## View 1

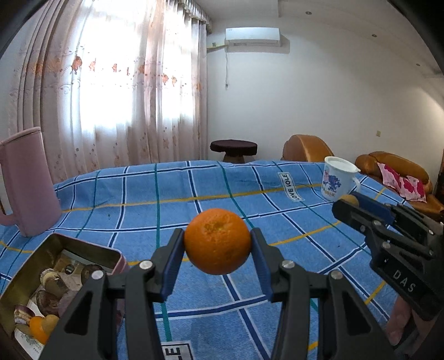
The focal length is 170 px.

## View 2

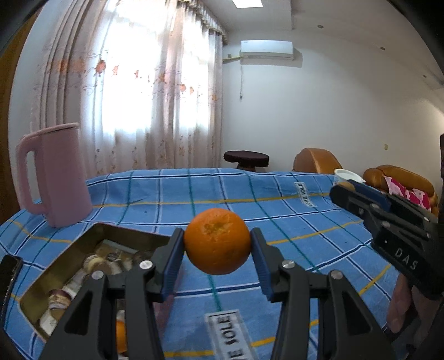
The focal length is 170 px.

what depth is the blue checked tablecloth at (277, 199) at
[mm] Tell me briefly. Depth: 428 millimetres.
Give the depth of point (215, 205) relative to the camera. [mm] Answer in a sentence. The depth is 390 millimetres.
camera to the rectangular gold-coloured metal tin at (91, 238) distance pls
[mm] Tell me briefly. Roughly 204 millimetres.
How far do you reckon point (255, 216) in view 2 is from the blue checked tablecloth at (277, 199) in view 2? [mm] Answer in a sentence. They're about 113 millimetres apart.
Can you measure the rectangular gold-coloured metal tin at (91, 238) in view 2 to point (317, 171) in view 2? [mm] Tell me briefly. Straight line: 1443 millimetres.
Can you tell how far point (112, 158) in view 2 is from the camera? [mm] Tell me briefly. Estimated at 983 millimetres.
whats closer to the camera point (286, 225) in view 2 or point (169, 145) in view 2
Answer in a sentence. It's point (286, 225) in view 2.
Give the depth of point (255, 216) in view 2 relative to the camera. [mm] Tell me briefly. 354 millimetres from the camera.
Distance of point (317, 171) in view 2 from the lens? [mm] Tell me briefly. 1204 millimetres, roughly.
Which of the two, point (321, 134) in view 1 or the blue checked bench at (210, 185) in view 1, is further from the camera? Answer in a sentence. It would be point (321, 134) in view 1.
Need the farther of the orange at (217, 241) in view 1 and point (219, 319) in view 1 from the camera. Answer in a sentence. The more distant is point (219, 319) in view 1.
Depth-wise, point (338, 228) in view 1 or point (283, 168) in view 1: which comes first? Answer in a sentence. Point (338, 228) in view 1 is closer to the camera.
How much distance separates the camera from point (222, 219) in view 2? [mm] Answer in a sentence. I'd say 107 millimetres.
